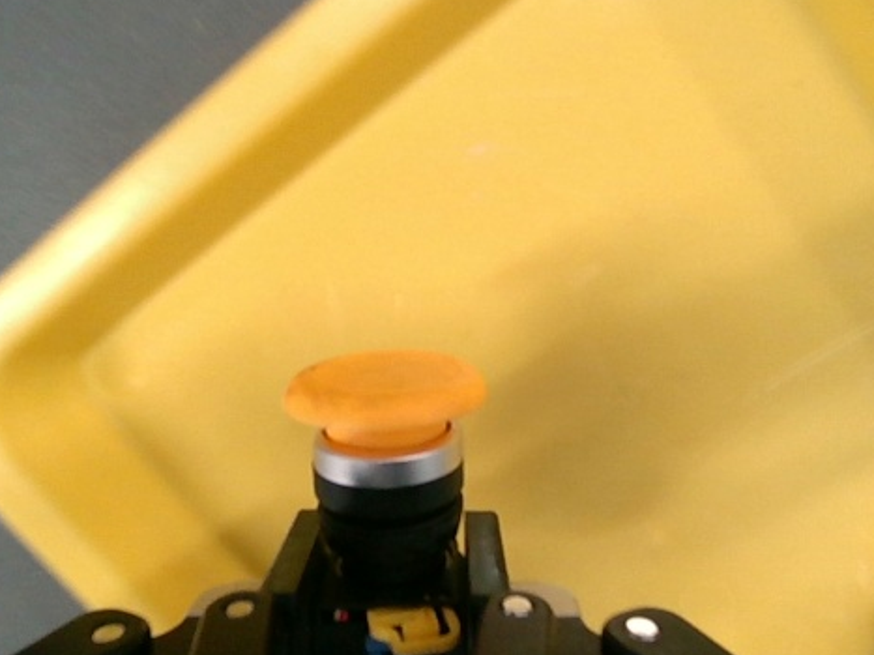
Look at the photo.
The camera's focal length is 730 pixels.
the depth at the yellow button near (378, 403) (centimeters)?
13.5 centimeters

real length of the yellow button near (378, 403) (centimeters)?
3.7 centimeters

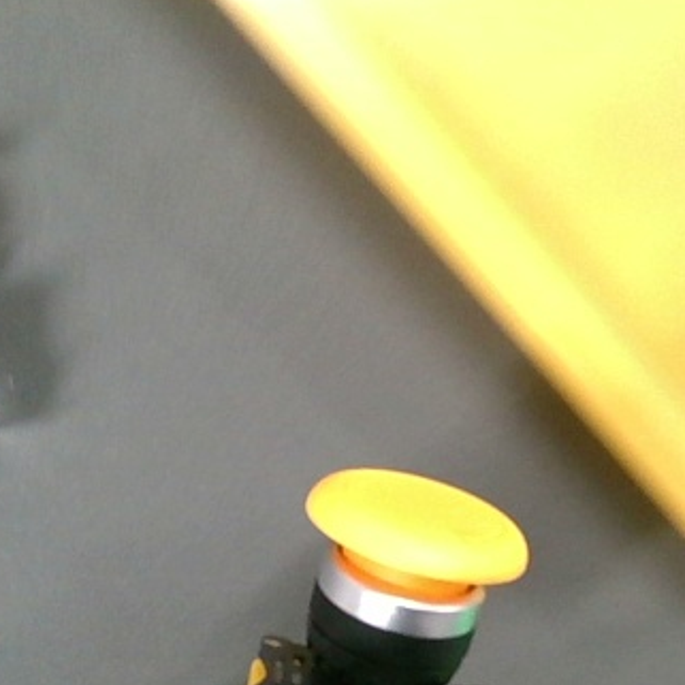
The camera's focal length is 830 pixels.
the depth at the yellow button near (410, 532) (centimeters)?
13.1 centimeters

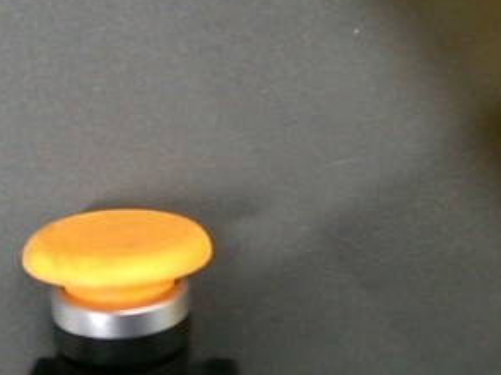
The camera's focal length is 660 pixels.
the depth at the yellow button near (117, 259) (centimeters)?
12.9 centimeters

